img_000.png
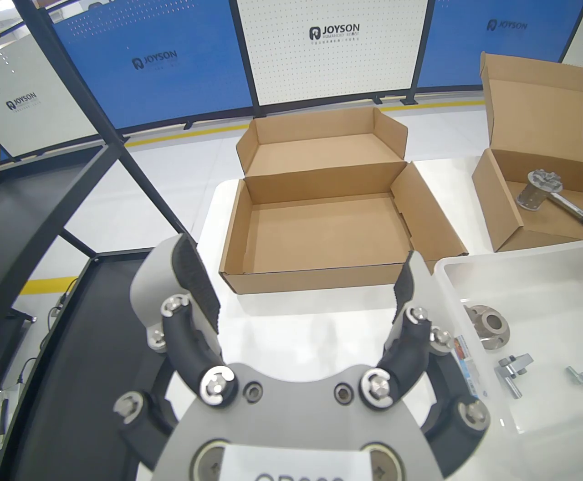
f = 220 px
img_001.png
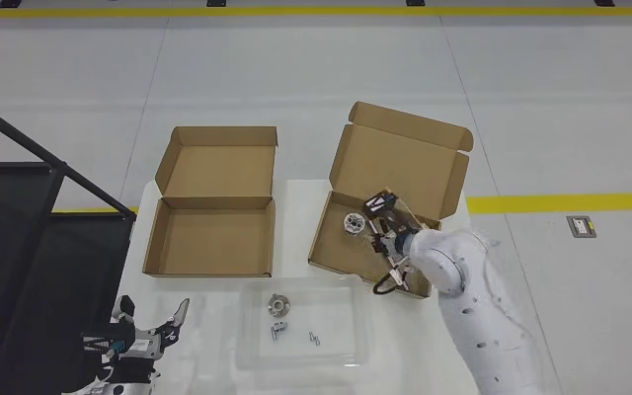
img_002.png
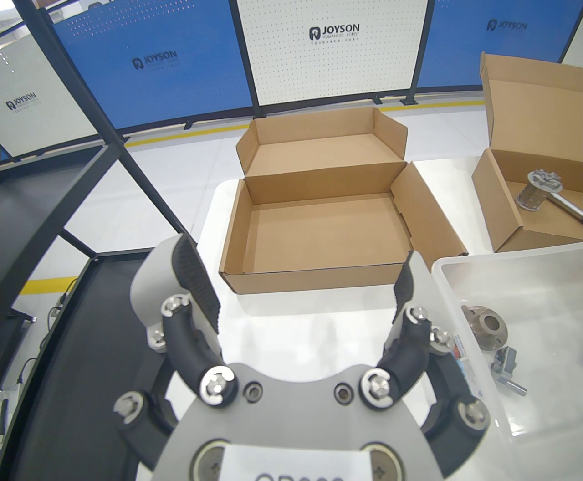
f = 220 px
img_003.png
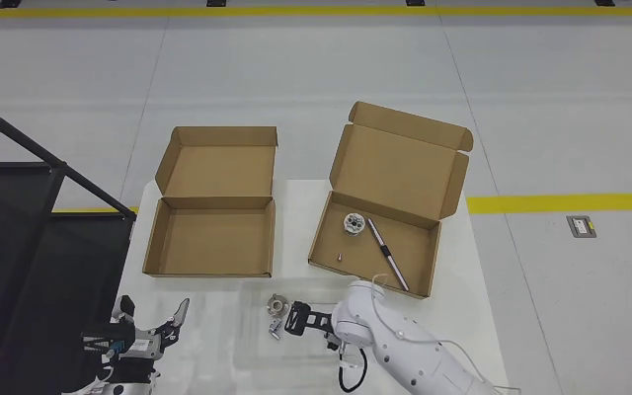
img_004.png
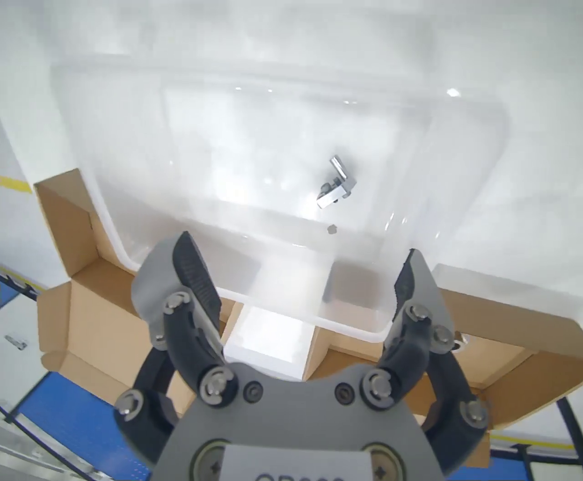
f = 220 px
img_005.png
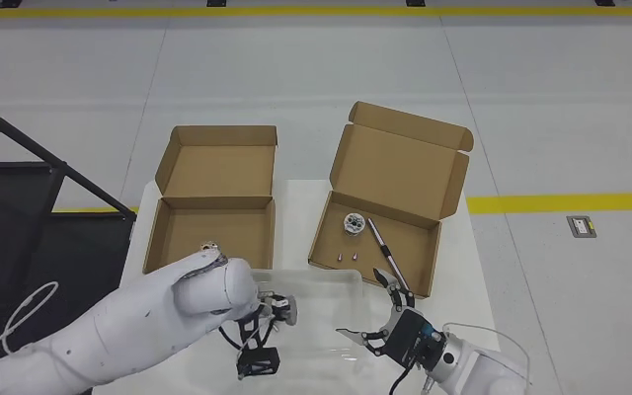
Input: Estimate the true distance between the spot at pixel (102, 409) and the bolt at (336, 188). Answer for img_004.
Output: 213.8 cm
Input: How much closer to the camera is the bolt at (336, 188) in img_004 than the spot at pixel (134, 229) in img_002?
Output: 101.7 cm
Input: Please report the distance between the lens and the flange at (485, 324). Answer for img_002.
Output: 26.8 cm
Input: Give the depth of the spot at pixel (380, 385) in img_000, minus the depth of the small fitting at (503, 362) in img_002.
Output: -17.6 cm
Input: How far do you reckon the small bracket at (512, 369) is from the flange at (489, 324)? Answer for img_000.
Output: 5.6 cm
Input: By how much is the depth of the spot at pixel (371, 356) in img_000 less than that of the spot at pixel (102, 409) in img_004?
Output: 110.4 cm
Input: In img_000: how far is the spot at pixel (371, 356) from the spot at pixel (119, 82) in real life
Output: 241.4 cm
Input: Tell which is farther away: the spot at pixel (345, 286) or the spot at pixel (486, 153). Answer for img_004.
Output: The spot at pixel (345, 286)
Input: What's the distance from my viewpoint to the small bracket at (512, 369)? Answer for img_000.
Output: 23.2 cm
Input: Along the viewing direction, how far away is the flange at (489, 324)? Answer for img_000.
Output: 26.7 cm
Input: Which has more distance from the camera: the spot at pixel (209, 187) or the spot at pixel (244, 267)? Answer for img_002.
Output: The spot at pixel (209, 187)
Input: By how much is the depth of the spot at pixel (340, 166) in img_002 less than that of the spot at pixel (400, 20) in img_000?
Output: 107.2 cm
